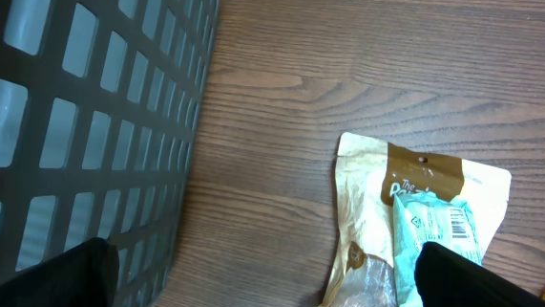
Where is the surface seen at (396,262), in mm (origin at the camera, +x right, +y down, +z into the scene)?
(97, 85, 248)

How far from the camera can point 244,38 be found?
327 millimetres

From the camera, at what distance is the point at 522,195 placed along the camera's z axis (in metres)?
0.29

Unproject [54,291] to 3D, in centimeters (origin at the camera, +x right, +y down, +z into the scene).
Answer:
(-5.0, 3.2, 7.0)

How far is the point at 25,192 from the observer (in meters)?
0.10

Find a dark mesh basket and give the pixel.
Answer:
(68, 118)

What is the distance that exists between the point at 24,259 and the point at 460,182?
0.31 m

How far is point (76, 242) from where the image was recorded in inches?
5.07

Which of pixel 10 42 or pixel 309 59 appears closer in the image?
pixel 10 42

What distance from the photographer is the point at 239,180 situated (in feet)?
1.04

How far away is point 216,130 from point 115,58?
190 mm

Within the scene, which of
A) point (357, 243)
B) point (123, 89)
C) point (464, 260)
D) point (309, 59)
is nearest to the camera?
point (464, 260)

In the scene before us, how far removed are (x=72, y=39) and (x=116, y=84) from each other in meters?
0.03

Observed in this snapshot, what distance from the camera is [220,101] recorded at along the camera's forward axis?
1.063 ft

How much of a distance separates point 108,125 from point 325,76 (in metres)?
0.23

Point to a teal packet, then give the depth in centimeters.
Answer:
(436, 228), 25.0 centimeters

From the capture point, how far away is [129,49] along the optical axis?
143 millimetres

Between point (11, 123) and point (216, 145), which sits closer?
point (11, 123)

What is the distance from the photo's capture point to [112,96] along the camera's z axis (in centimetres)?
13.7
